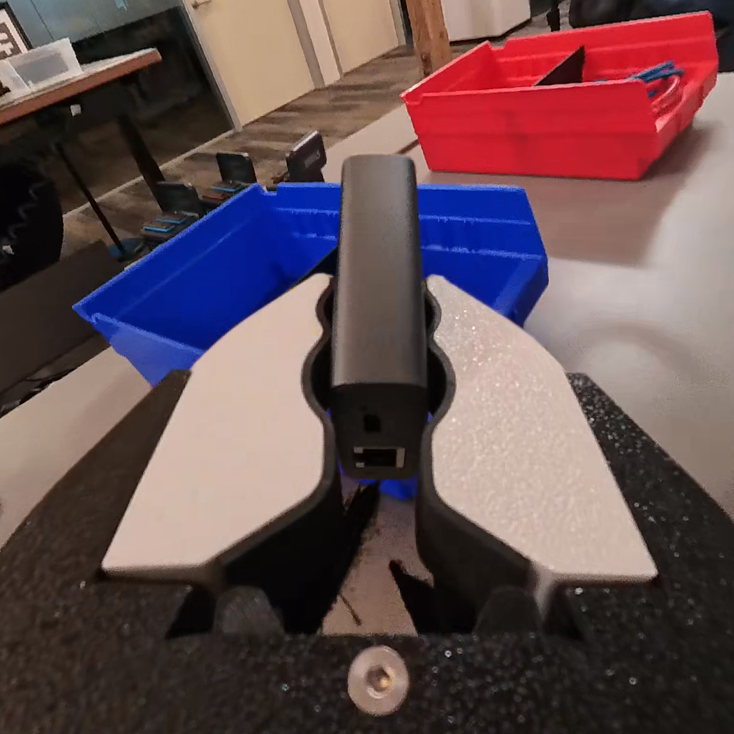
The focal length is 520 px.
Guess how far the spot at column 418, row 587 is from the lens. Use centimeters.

27.7 centimeters

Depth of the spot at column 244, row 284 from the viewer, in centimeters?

51.0 centimeters

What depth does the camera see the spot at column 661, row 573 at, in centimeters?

6.5 centimeters

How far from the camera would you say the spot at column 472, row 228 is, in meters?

0.389 meters

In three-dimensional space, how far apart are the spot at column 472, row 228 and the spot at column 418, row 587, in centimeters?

25.3 centimeters

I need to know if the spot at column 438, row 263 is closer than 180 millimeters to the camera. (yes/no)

no

